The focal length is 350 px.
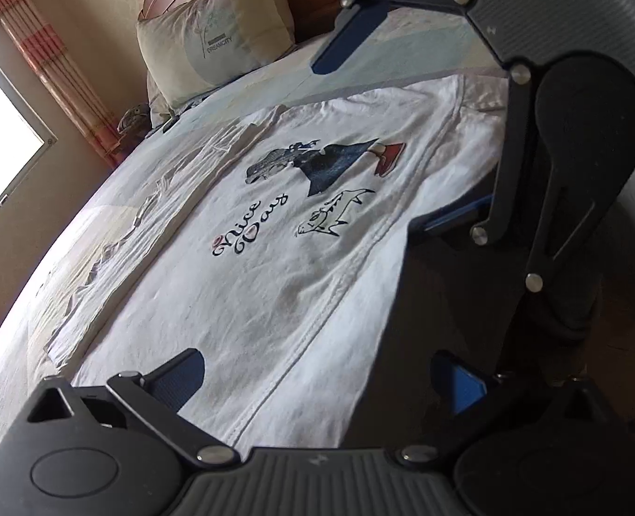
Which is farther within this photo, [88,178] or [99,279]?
[88,178]

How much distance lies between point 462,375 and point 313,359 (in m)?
0.078

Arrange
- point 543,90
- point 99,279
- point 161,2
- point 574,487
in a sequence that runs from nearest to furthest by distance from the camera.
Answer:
point 574,487
point 543,90
point 99,279
point 161,2

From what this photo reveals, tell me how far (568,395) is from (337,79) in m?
0.490

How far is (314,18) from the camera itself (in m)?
0.845

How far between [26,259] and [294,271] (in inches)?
103.86

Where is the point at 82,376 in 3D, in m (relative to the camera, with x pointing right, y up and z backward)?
(-0.241, -0.119, -0.282)

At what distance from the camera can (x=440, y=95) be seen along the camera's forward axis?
0.283 m

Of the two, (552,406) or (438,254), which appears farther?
(438,254)

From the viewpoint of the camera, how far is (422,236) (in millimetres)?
154

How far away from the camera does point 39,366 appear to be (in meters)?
0.376

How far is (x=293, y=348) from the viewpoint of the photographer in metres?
0.181

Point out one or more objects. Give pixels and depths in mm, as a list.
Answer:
- T-shirt (275, 254): 244 mm
- pillow (215, 44): 866 mm

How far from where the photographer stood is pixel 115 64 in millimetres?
1958

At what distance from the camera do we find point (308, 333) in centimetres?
18.3

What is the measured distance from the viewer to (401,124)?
0.906 feet

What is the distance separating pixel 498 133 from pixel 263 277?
0.194 meters

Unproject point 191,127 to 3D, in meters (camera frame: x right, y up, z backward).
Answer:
(-0.311, 0.327, -0.784)
